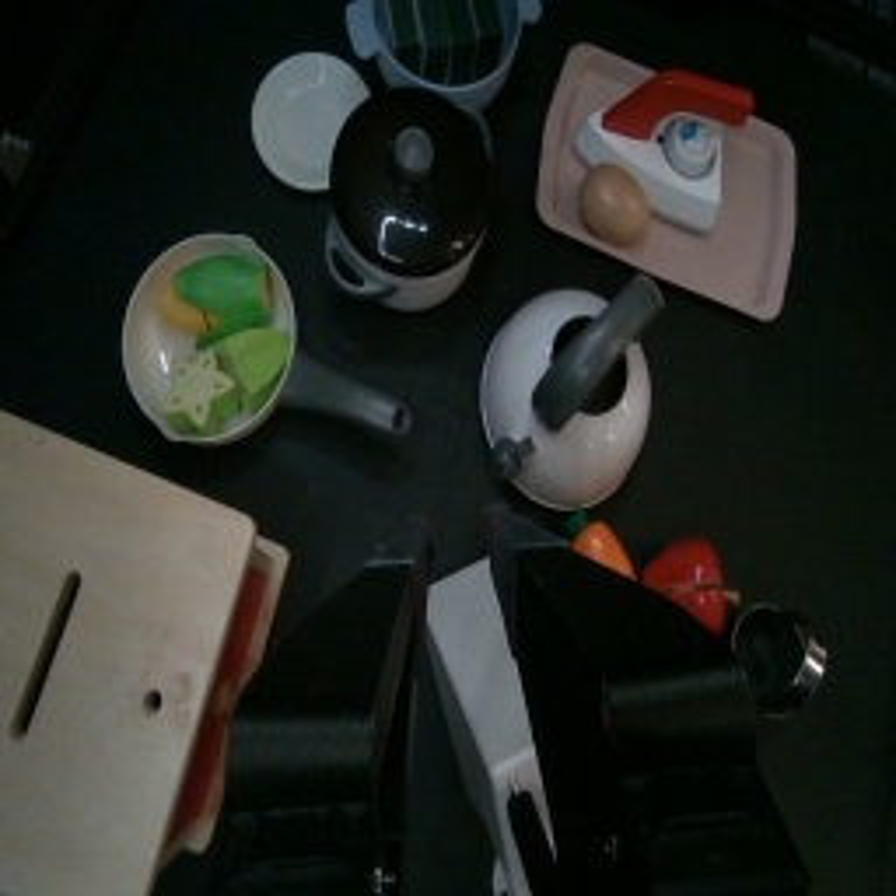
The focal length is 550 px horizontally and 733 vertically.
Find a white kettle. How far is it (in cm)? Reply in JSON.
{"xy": [572, 393], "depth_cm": 30.1}
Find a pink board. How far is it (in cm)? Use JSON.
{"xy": [754, 211], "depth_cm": 46.0}
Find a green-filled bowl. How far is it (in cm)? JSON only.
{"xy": [211, 334], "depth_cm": 37.2}
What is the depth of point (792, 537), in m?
0.41
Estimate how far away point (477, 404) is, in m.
0.41
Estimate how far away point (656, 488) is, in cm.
41.1
